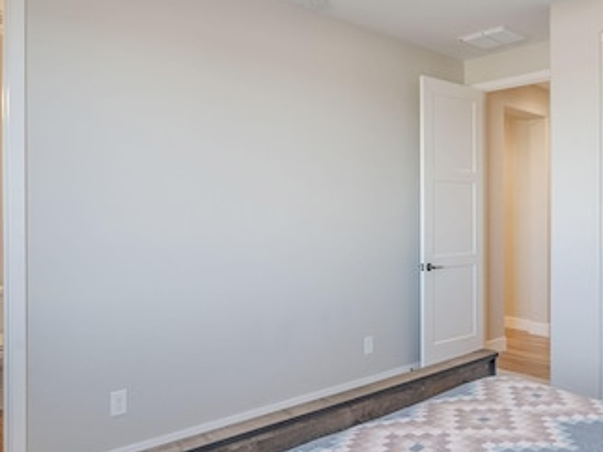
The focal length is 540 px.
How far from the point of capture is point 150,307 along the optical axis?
105 inches

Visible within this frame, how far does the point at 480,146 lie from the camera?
4.22 metres

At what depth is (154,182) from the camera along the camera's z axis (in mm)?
2673

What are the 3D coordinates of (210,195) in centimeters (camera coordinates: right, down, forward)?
(-48, -17, 287)

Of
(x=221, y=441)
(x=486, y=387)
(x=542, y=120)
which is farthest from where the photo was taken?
(x=542, y=120)

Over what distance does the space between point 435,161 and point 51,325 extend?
268 cm

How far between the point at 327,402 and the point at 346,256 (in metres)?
1.95

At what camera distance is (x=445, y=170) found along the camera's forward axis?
3.93m

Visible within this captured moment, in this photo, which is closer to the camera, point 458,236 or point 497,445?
point 497,445

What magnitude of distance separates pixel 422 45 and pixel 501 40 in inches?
21.6

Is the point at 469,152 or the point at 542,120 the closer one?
the point at 469,152

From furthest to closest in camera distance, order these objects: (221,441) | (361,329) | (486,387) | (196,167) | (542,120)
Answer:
1. (542,120)
2. (361,329)
3. (196,167)
4. (486,387)
5. (221,441)

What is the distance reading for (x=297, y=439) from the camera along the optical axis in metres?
1.53

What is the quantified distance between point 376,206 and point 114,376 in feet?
6.61

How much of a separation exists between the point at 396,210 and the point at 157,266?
6.12 feet

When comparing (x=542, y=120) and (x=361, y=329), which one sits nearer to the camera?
(x=361, y=329)

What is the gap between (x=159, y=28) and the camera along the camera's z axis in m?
2.69

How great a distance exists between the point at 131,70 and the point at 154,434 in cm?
177

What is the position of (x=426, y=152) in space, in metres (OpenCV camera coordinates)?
(0.88, -0.52, 3.79)

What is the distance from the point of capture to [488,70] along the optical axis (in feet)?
13.8

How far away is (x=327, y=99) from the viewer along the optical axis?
345 centimetres

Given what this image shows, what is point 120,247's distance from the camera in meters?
2.57

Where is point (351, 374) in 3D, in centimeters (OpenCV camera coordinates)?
(33, 97, 361)
